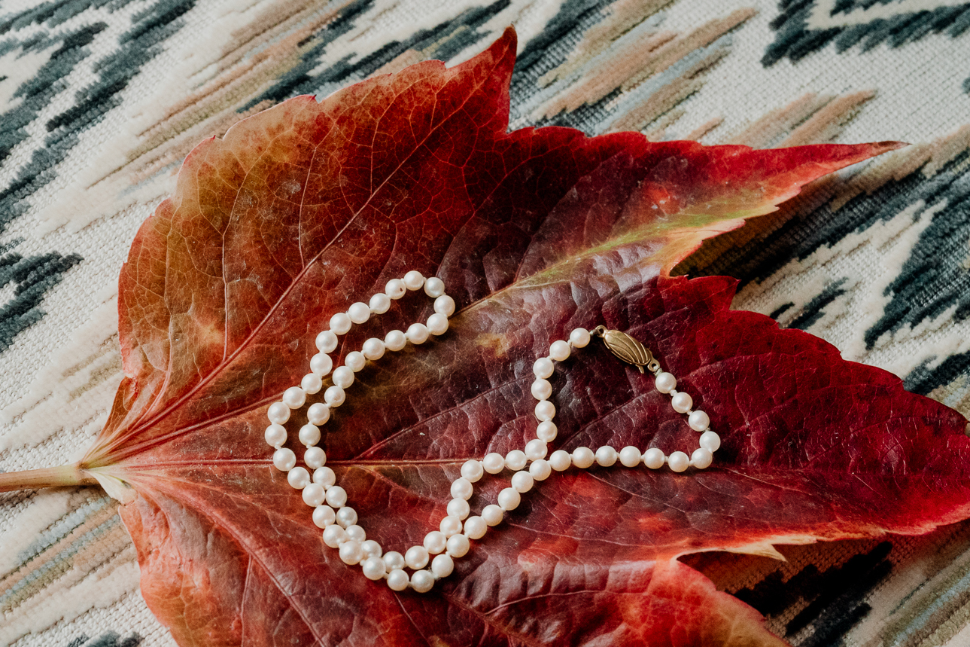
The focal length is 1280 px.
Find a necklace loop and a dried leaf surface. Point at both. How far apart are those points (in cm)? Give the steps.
Necklace loop: pixel (471, 474), depth: about 29.9 cm
Dried leaf surface: pixel (582, 545), depth: about 29.4 cm
Offset across the image: about 3.0 cm
Depth offset = 29.9 - 29.4 = 0.5 cm
Distance = sqrt(offset across the image^2 + depth offset^2) = sqrt(3.0^2 + 0.5^2) = 3.0 cm
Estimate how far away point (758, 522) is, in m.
0.29
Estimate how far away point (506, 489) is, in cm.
29.9
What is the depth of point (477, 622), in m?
0.29
